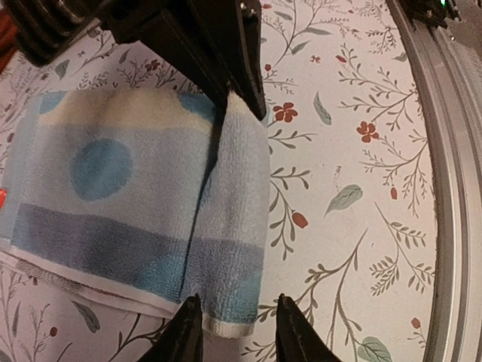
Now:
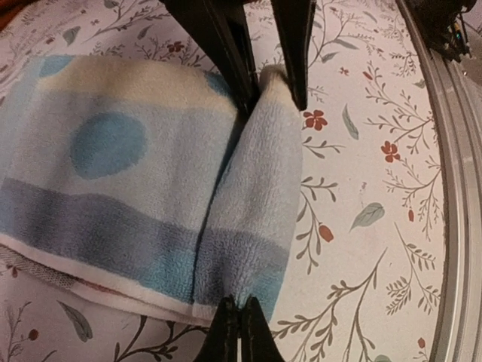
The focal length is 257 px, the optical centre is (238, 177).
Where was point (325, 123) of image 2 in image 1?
[295, 114]
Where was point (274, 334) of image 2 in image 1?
[254, 318]
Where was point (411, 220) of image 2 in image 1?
[394, 198]
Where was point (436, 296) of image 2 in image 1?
[429, 273]
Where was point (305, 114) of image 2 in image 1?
[275, 108]
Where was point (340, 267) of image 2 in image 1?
[316, 251]
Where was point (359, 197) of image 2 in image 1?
[334, 182]
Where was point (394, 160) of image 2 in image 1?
[372, 139]
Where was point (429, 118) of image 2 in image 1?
[412, 91]
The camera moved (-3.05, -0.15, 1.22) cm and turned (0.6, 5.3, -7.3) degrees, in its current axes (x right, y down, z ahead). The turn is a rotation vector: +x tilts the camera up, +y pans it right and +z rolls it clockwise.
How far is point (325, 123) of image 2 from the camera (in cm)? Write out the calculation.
Match in image 1: (295, 114)
Lens distortion: small
With the camera's turn undone = (295, 114) rotated by (-0.6, -5.3, 7.3) degrees = (278, 124)
Parallax in x = 278 - 325 = -47 px
Pixels from centre = 278 - 238 = 40 px
Depth = (focal length · move right - pixels from centre · move ahead) / parallax = (257 · (-3.05) - 40 · 1.22) / (-47) = (-783.85 - 48.8) / (-47) = -832.65 / (-47) = 17.7 cm
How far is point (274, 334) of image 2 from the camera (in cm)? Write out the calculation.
Match in image 1: (254, 318)
Lens distortion: too large to triangulate
Estimated depth ≈ 11.2 cm
